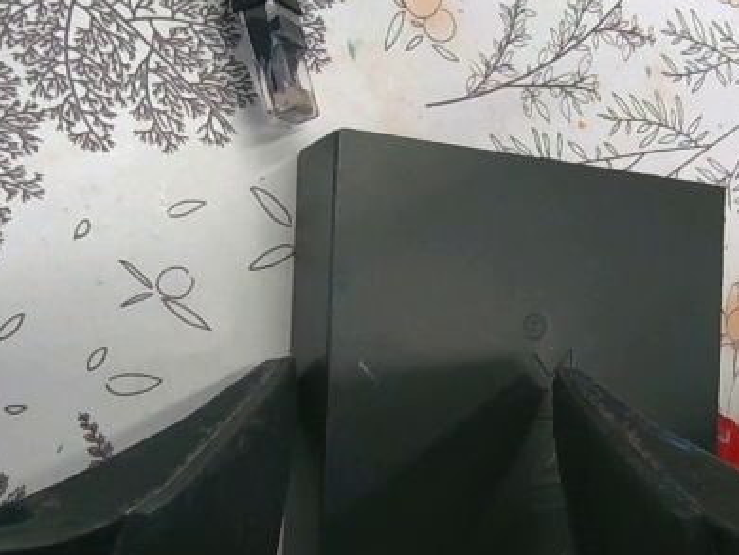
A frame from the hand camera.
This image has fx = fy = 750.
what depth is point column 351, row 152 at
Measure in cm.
13.9 cm
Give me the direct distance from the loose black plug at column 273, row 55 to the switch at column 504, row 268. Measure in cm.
6.1 cm
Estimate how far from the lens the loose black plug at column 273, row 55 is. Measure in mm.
144 mm
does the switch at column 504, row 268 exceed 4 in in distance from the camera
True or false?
True
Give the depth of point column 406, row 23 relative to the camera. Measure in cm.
17.1 cm
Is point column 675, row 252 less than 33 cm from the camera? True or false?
True
